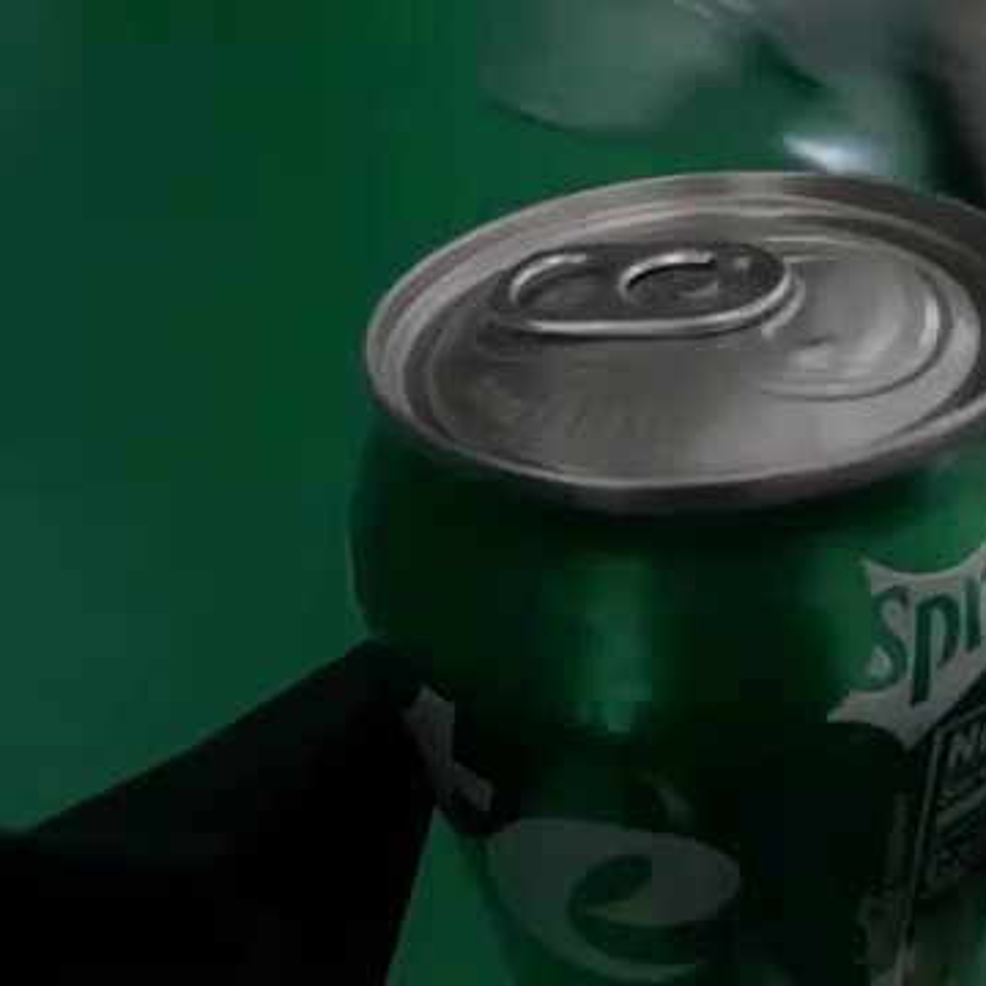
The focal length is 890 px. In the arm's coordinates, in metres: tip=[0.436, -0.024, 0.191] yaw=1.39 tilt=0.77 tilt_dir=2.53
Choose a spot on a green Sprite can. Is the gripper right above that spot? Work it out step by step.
Green Sprite can: pixel (718, 590)
Going straight down, the gripper lands at: (703, 652)
Offset right in the picture ≈ -0.018 m
Offset up in the picture ≈ -0.001 m
Picture right, in the arm's axes = (cos(yaw), sin(yaw)) = (cos(1.39), sin(1.39)) = (0.180, 0.984)
Picture up, in the arm's axes = (-sin(yaw), cos(yaw)) = (-0.984, 0.180)
Move = offset right × picture right + offset up × picture up = -0.018 × (0.180, 0.984) + (-0.001) × (-0.984, 0.180) = (-0.002, -0.018) m
Target = tip + move = (0.436, -0.024) + (-0.002, -0.018) = (0.434, -0.042) m
Distance to move = √((-0.002)² + (-0.018)²) = 0.018 m
Lined up (within 0.02 m)? 0.018 < 0.02, so yes
